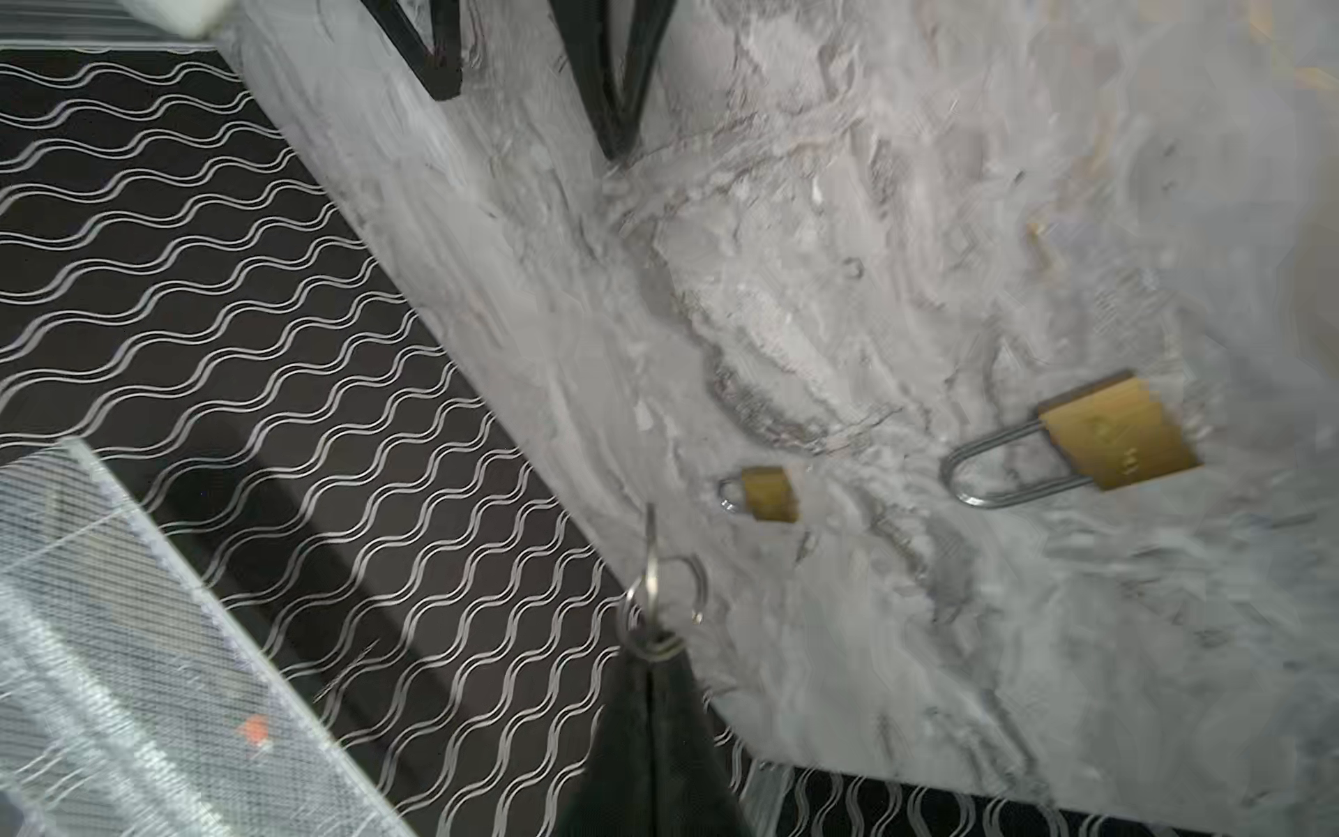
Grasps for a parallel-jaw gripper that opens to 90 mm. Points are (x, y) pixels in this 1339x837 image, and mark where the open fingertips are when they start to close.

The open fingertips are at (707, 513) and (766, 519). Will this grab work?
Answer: No

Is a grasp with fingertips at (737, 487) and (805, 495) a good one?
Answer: Yes

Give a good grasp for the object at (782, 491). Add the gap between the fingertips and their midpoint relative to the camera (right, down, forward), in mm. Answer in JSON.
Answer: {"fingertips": [[738, 490], [805, 494]], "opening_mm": 64, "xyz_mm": [99, 83, 412]}

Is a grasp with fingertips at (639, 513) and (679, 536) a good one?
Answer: No

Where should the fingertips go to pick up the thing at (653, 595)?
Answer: [[638, 546], [675, 568]]

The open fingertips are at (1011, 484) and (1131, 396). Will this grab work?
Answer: No

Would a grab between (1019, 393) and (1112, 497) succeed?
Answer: Yes

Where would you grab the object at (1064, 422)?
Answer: [[1036, 469], [1227, 383]]

